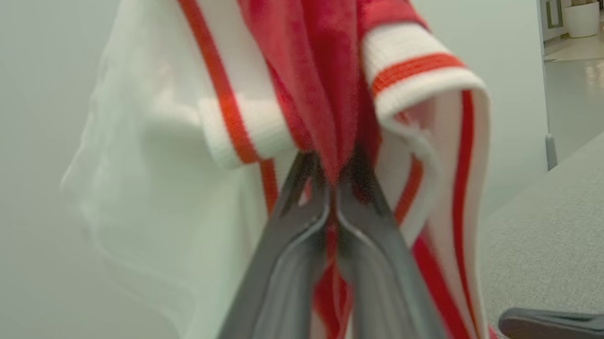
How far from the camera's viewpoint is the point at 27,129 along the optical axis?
51.4cm

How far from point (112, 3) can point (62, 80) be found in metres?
0.116

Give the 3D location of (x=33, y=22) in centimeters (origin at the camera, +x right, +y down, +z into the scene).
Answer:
(-30.9, -16.9, 50.0)

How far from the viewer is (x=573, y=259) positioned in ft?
1.725

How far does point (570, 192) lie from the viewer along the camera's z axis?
0.680m

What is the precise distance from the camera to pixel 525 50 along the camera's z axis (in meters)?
1.186

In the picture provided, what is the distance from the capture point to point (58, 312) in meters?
0.559

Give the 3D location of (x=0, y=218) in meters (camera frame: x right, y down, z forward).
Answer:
(-0.339, 0.056, 0.509)

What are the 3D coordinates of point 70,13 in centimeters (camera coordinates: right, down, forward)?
(-27.9, -18.8, 52.3)

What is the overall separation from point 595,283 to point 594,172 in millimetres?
321

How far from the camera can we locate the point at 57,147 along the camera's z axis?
0.536 m

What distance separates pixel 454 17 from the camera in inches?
38.10

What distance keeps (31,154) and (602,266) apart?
2.207 feet

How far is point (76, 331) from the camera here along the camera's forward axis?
0.574 m

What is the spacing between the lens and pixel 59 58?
524 millimetres
